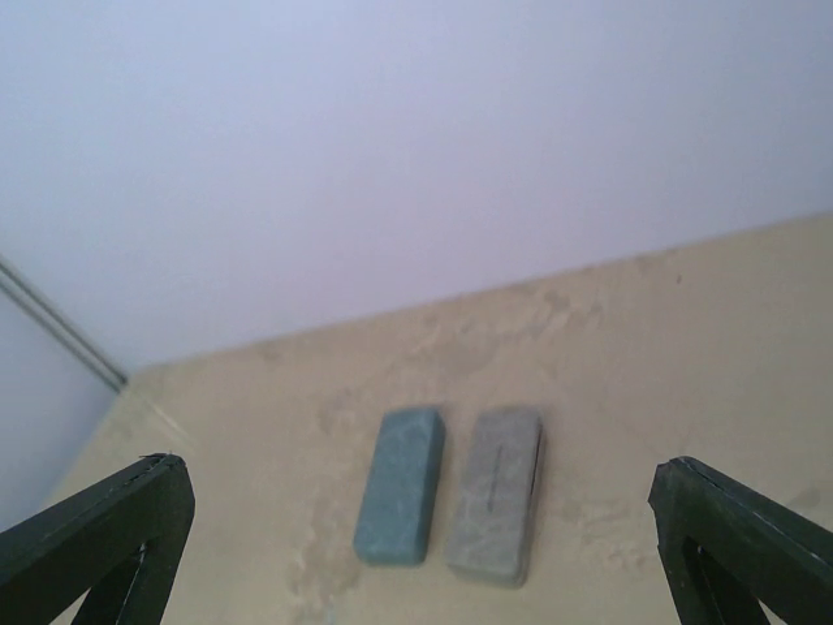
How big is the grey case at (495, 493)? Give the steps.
Real span: about 16.2 cm
Edges: (483, 580), (508, 408)
Span in the image = sqrt((508 - 483)^2 + (580 - 408)^2) = 174 px
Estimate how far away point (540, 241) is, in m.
0.677
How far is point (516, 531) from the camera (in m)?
0.426
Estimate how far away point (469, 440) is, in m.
0.555
